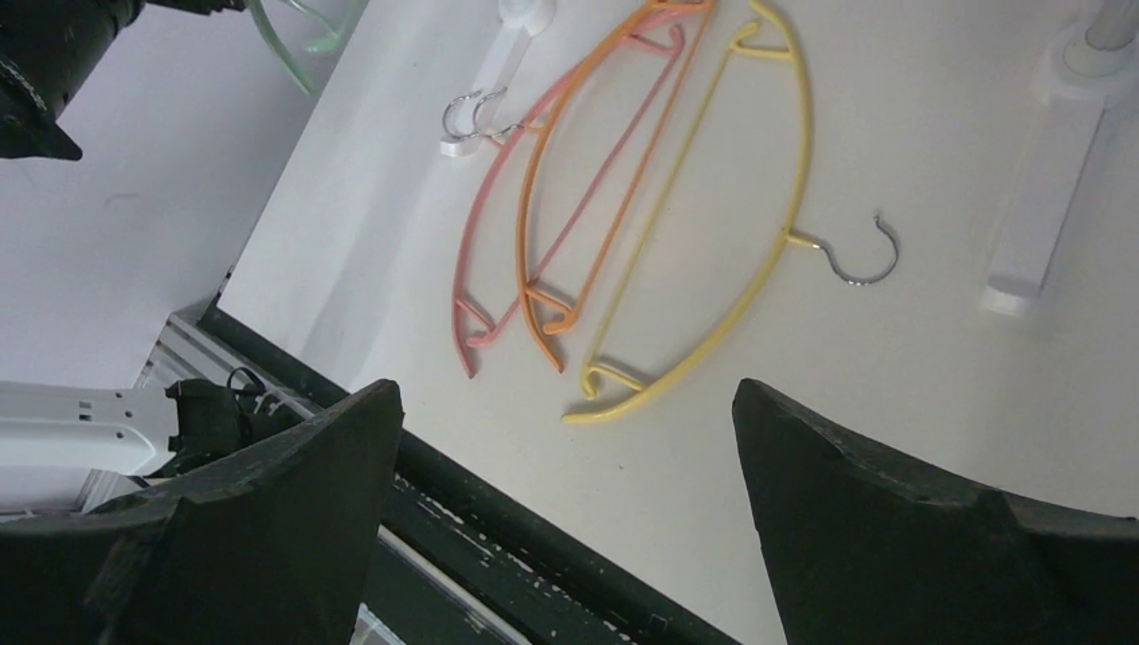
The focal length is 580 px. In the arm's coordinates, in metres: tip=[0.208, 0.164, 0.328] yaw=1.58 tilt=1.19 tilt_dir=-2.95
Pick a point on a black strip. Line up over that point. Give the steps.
Black strip: pixel (622, 604)
Where the gripper would land: (751, 442)
Error right in the image ≈ -0.107 m
Error up in the image ≈ -0.121 m
Image right, in the arm's axes = (cos(yaw), sin(yaw)) = (cos(1.58), sin(1.58)) = (-0.009, 1.000)
Image up, in the arm's axes = (-sin(yaw), cos(yaw)) = (-1.000, -0.009)
Move = error right × image right + error up × image up = -0.107 × (-0.009, 1.000) + (-0.121) × (-1.000, -0.009) = (0.122, -0.106) m
Target = tip + move = (0.208, 0.164) + (0.122, -0.106) = (0.330, 0.058) m
Distance to move = √(0.122² + (-0.106)²) = 0.162 m
Lined up before the move (within 0.02 m)? 0.162 ≥ 0.02, so no
